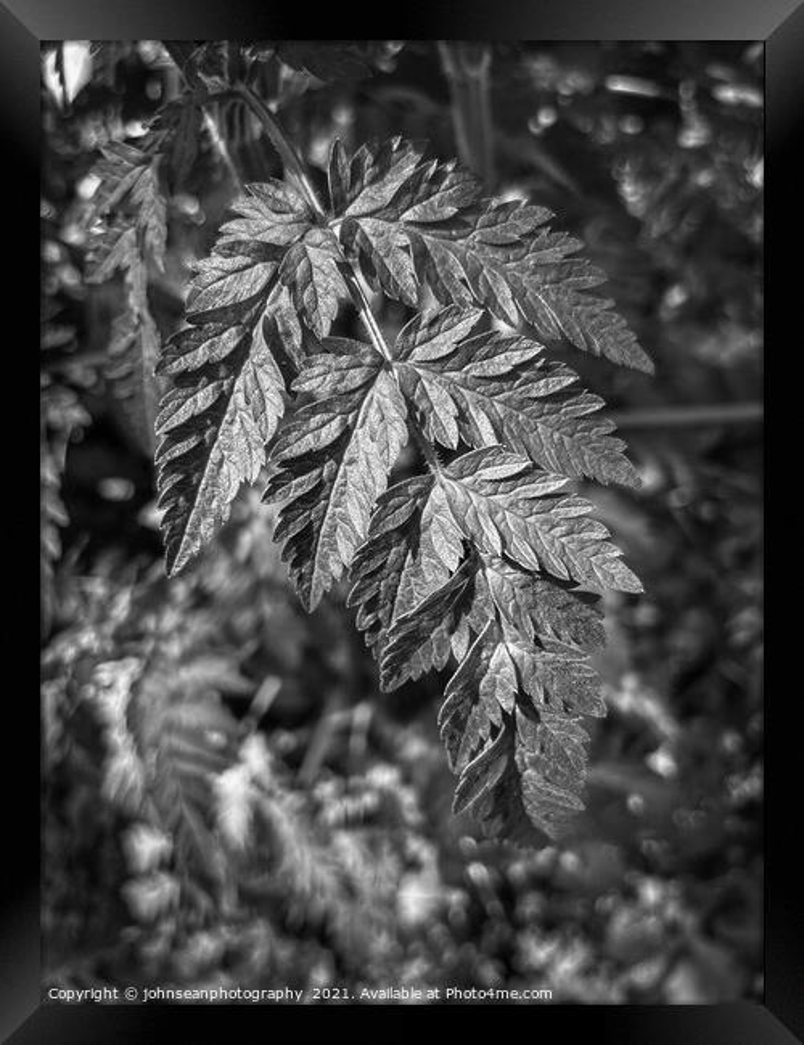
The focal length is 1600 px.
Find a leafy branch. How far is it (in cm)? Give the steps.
Pixel: (433, 393)
Endpoints: (227, 52), (568, 817)
Apparent size = √((568 − 227)² + (817 − 52)²) = 838 px
True size ≈ 15.3 cm
Depth = focal length × true size / apparent size = 1600 × 15.3 / 838 = 29.2 cm
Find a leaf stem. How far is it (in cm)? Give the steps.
Pixel: (317, 209)
Endpoints: (243, 84), (391, 357)
Apparent size = √((391 − 243)² + (357 − 84)²) = 311 px
True size ≈ 6.0 cm
Depth = focal length × true size / apparent size = 1600 × 6.0 / 311 = 30.9 cm
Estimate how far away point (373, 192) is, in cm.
30.4
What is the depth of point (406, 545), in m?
0.292
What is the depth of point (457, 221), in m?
0.302
